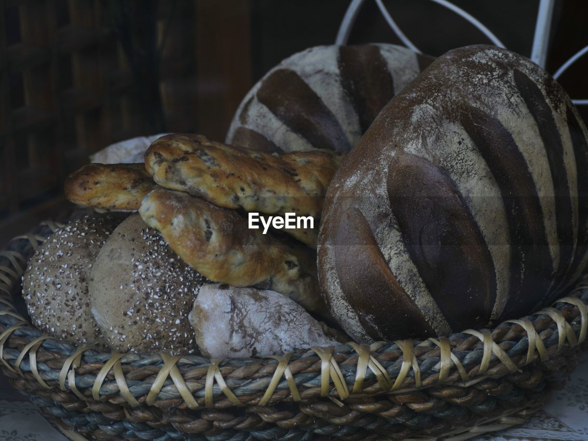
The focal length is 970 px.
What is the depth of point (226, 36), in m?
0.827
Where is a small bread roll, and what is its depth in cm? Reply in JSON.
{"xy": [251, 324], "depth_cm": 75.0}
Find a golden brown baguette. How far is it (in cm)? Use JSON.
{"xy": [245, 177], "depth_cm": 75.1}
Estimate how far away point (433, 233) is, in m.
0.732
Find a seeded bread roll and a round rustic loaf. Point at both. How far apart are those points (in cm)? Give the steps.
Seeded bread roll: pixel (142, 291), depth ≈ 74.7 cm
Round rustic loaf: pixel (460, 201), depth ≈ 73.1 cm
Gap in the image plane ≈ 25.1 cm
Depth gap = 74.7 − 73.1 = 1.6 cm
Straight-line distance = √(gap in the image plane² + depth gap²) = √(25.1² + 1.6²) = 25.2 cm
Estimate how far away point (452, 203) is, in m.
0.730
